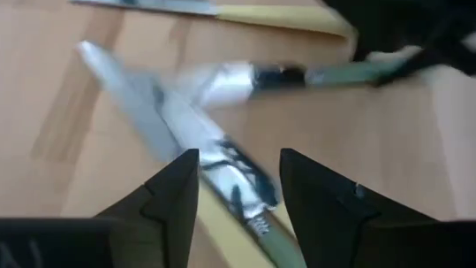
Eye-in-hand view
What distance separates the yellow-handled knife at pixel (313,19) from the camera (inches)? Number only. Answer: 8.7
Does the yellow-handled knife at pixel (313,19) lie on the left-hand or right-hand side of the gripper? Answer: right
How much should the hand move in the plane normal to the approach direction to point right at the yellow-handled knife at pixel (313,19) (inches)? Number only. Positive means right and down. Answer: [2.7, -1.7]
